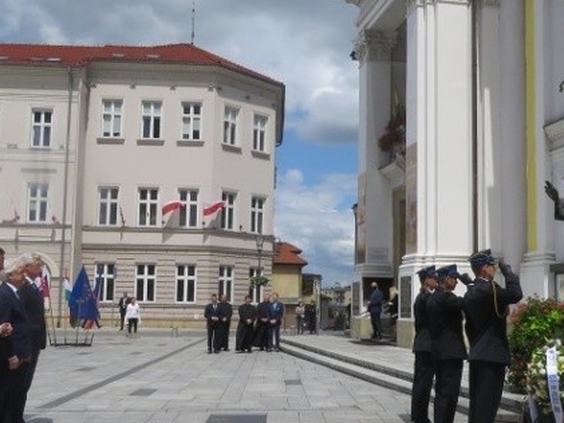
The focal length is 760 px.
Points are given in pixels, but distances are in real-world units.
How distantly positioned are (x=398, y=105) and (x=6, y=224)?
76.6ft

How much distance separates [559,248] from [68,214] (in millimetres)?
28890

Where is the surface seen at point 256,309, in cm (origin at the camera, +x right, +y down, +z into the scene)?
(-78, 307, 2367)

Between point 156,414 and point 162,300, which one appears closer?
point 156,414

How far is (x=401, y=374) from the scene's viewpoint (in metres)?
13.4

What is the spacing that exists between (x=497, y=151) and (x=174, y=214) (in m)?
23.9

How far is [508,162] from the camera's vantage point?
67.8 feet

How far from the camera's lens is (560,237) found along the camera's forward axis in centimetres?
1858

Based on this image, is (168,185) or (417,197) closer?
(417,197)

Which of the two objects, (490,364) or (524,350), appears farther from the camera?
(524,350)

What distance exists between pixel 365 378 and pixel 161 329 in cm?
2700

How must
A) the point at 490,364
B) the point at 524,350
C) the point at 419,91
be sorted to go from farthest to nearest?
the point at 419,91, the point at 524,350, the point at 490,364

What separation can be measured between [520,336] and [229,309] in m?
15.3

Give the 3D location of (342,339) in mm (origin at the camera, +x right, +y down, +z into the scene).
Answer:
(2115, 4479, 26475)

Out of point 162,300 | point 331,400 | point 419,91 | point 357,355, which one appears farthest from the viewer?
point 162,300

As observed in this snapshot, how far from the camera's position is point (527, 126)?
20.4 meters

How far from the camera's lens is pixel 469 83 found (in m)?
21.2

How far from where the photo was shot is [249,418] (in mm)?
9357

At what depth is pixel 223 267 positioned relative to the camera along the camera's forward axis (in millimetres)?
42332

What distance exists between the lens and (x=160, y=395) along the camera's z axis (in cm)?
1176

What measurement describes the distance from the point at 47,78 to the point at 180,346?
20.4 metres

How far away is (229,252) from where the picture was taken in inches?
1669

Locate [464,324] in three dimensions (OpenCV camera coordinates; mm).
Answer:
(1830, 1138, 7562)
